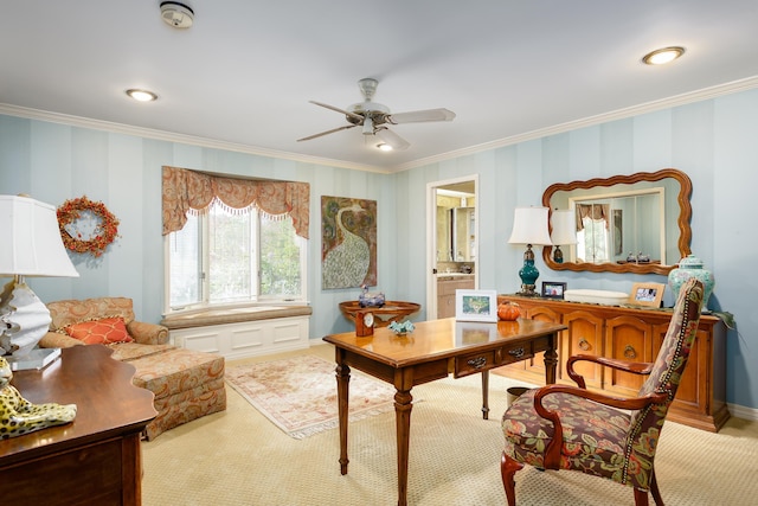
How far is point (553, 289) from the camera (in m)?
3.924
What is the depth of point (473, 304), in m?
2.674
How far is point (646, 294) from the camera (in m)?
3.295
